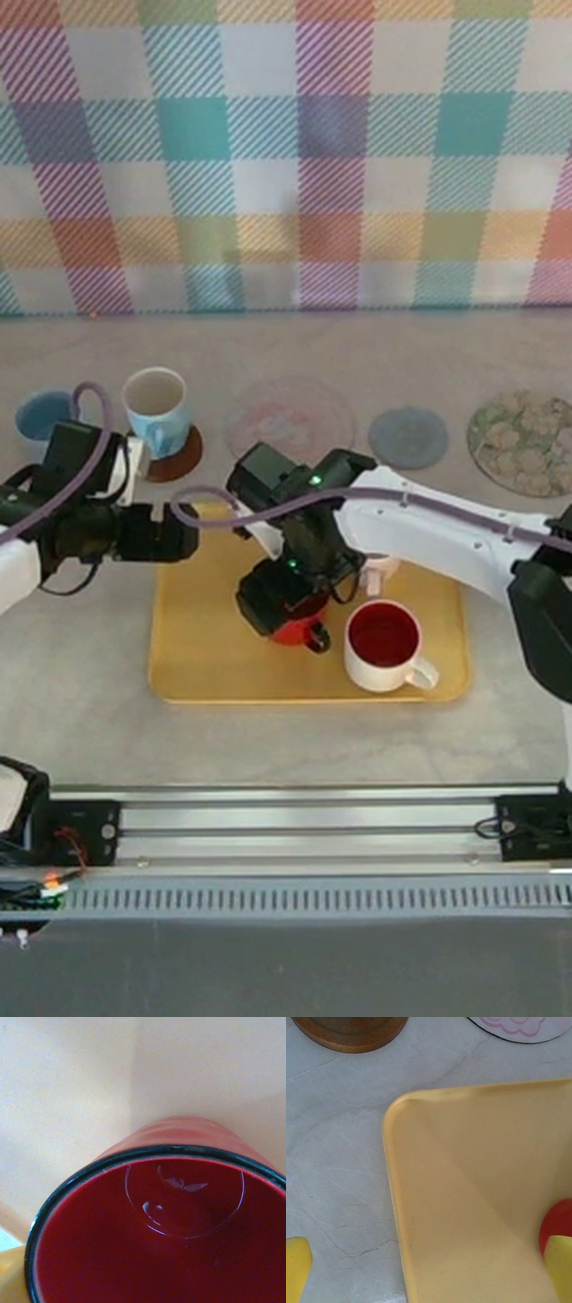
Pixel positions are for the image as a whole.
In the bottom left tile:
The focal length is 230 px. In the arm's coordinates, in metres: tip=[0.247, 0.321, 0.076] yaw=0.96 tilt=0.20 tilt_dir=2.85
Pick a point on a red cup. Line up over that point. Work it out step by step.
Red cup: at (183, 1213)
Where the gripper would land: (182, 1198)
Error right in the picture ≈ 0.000 m
Error up in the picture ≈ -0.009 m
Picture right, in the arm's axes = (cos(yaw), sin(yaw)) = (cos(0.96), sin(0.96)) = (0.574, 0.819)
Picture up, in the arm's axes = (-sin(yaw), cos(yaw)) = (-0.819, 0.574)
Move = error right × picture right + error up × picture up = 0.000 × (0.574, 0.819) + (-0.009) × (-0.819, 0.574) = (0.007, -0.005) m
Goal = tip + move = (0.247, 0.321) + (0.007, -0.005) = (0.254, 0.316) m
Length of the move = √(0.007² + (-0.005)²) = 0.009 m
Lined up before moving (within 0.02 m)? 0.009 < 0.02, so yes
